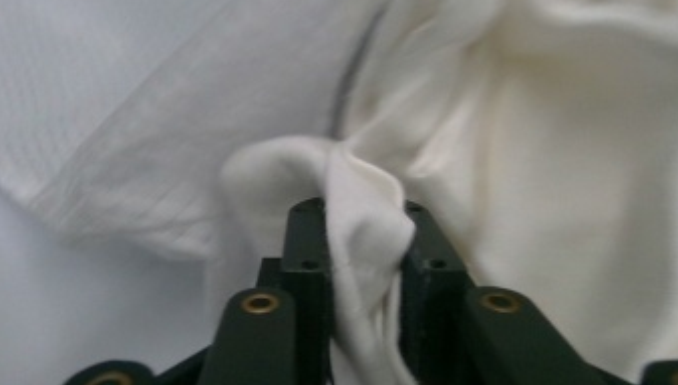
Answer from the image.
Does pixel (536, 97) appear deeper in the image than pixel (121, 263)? yep
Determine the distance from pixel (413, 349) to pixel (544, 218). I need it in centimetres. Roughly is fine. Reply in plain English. Somewhere around 9 centimetres.
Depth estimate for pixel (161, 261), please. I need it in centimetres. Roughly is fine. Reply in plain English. It's 15 centimetres away.
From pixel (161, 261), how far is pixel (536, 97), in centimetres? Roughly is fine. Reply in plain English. It's about 15 centimetres.
